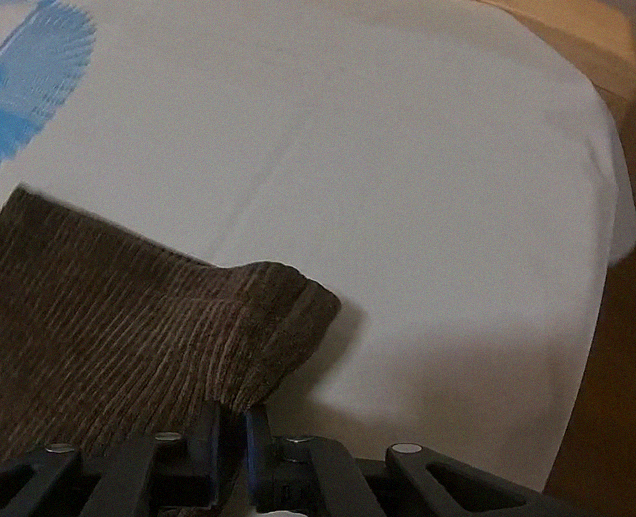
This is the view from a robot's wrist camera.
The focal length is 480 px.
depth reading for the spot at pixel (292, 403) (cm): 20.3
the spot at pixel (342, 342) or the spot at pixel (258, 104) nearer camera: spot at pixel (342, 342)
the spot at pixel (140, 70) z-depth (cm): 32.6
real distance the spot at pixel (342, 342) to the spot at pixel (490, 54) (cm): 22.0
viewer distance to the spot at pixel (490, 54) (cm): 30.0
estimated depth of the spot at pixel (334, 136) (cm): 27.5
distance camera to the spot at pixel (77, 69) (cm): 34.1
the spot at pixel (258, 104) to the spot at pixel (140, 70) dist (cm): 10.5
